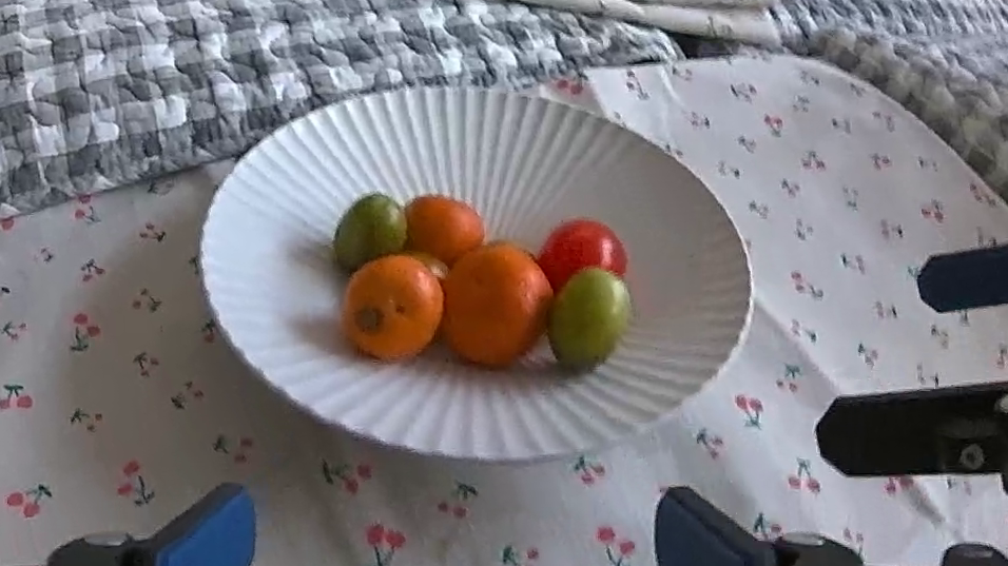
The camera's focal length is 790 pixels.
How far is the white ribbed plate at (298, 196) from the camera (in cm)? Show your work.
Physical size ≈ 20.5 cm
Edges: (199, 265), (750, 286)
Size in the image = √((750 - 199)² + (286 - 265)²) = 551 px
Depth = focal length · physical size / size in the image = 790 · 20.5 / 551 = 29.4 cm
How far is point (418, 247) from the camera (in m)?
0.309
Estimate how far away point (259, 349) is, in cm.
24.9
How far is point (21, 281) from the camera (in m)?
0.311
